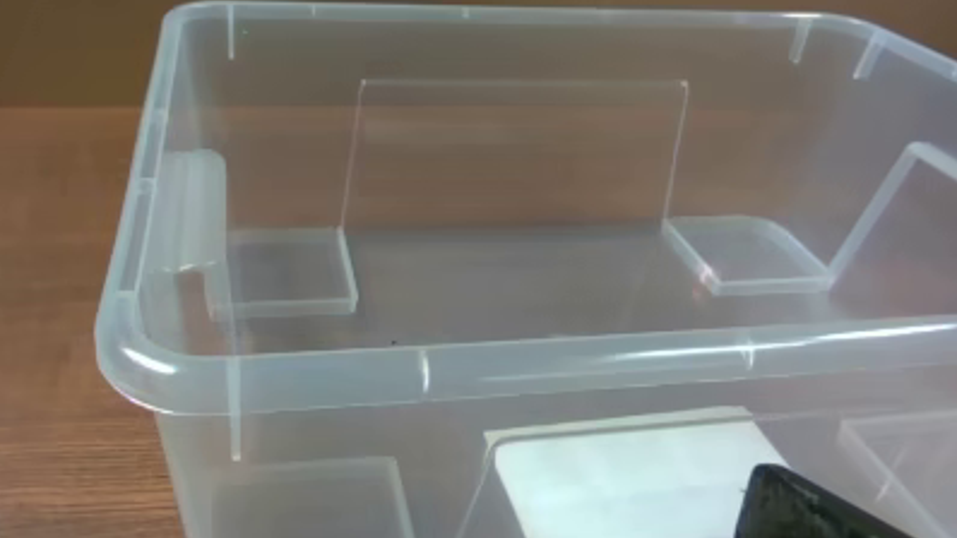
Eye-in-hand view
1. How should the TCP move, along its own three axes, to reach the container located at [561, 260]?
right 0.111 m; down 0.143 m; forward 0.326 m
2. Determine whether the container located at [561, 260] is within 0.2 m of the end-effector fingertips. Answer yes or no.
no
